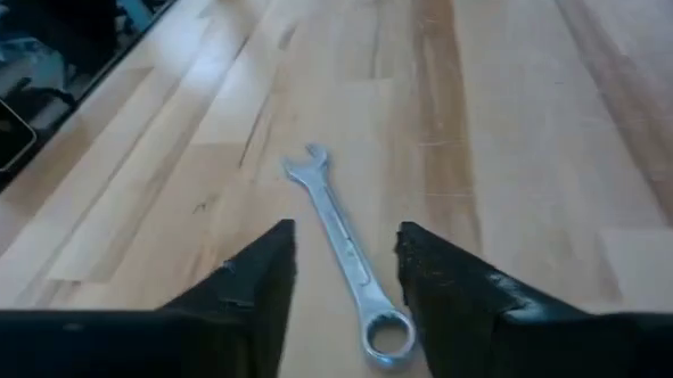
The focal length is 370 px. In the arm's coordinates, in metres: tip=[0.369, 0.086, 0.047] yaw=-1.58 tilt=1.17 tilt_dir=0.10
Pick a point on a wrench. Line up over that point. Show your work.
Wrench: pixel (380, 315)
Where the gripper would land: (369, 313)
Gap right in the image ≈ 0.004 m
Gap up in the image ≈ -0.001 m
Image right, in the arm's axes = (cos(yaw), sin(yaw)) = (cos(-1.58), sin(-1.58)) = (-0.009, -1.000)
Image up, in the arm's axes = (-sin(yaw), cos(yaw)) = (1.000, -0.009)
Move = gap right * image right + gap up * image up = 0.004 * (-0.009, -1.000) + (-0.001) * (1.000, -0.009) = (-0.001, -0.004) m
Goal = tip + move = (0.369, 0.086) + (-0.001, -0.004) = (0.368, 0.082) m
Distance to move = sqrt((-0.001)^2 + (-0.004)^2) = 0.004 m
Lined up before moving (within 0.02 m)? 0.004 < 0.02, so yes
